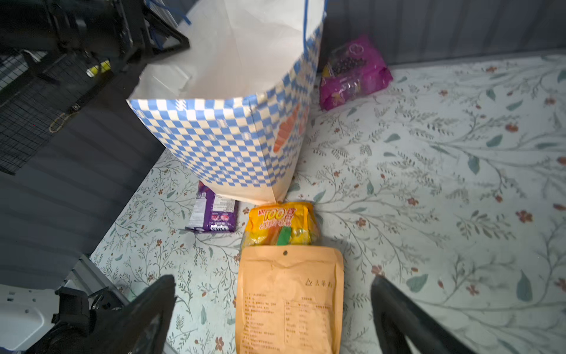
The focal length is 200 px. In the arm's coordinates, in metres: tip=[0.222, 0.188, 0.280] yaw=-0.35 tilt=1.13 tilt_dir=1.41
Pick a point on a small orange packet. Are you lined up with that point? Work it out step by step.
Small orange packet: at (289, 303)
Going straight down, the gripper lands at: (333, 311)
Error right in the image ≈ -0.059 m
Error up in the image ≈ 0.011 m
Image right, in the arm's axes = (cos(yaw), sin(yaw)) = (cos(-0.35), sin(-0.35)) = (0.939, -0.343)
Image up, in the arm's axes = (-sin(yaw), cos(yaw)) = (0.343, 0.939)
Move = error right × image right + error up × image up = -0.059 × (0.939, -0.343) + 0.011 × (0.343, 0.939) = (-0.052, 0.031) m
Goal = tip + move = (0.222, 0.188) + (-0.052, 0.031) = (0.170, 0.219) m
Length of the move = √((-0.052)² + 0.031²) = 0.061 m
Lined up (within 0.02 m)? 0.061 ≥ 0.02, so no
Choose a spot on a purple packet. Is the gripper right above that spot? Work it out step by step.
Purple packet: at (215, 209)
Going straight down, the gripper lands at: (333, 311)
Error right in the image ≈ -0.233 m
Error up in the image ≈ 0.190 m
Image right, in the arm's axes = (cos(yaw), sin(yaw)) = (cos(-0.35), sin(-0.35)) = (0.939, -0.343)
Image up, in the arm's axes = (-sin(yaw), cos(yaw)) = (0.343, 0.939)
Move = error right × image right + error up × image up = -0.233 × (0.939, -0.343) + 0.190 × (0.343, 0.939) = (-0.154, 0.258) m
Goal = tip + move = (0.222, 0.188) + (-0.154, 0.258) = (0.068, 0.446) m
Length of the move = √((-0.154)² + 0.258²) = 0.300 m
Lined up (within 0.02 m)? 0.300 ≥ 0.02, so no
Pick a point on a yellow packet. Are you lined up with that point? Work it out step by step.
Yellow packet: at (280, 224)
Going straight down, the gripper lands at: (333, 311)
Error right in the image ≈ -0.072 m
Error up in the image ≈ 0.125 m
Image right, in the arm's axes = (cos(yaw), sin(yaw)) = (cos(-0.35), sin(-0.35)) = (0.939, -0.343)
Image up, in the arm's axes = (-sin(yaw), cos(yaw)) = (0.343, 0.939)
Move = error right × image right + error up × image up = -0.072 × (0.939, -0.343) + 0.125 × (0.343, 0.939) = (-0.025, 0.142) m
Goal = tip + move = (0.222, 0.188) + (-0.025, 0.142) = (0.197, 0.330) m
Length of the move = √((-0.025)² + 0.142²) = 0.144 m
Lined up (within 0.02 m)? 0.144 ≥ 0.02, so no
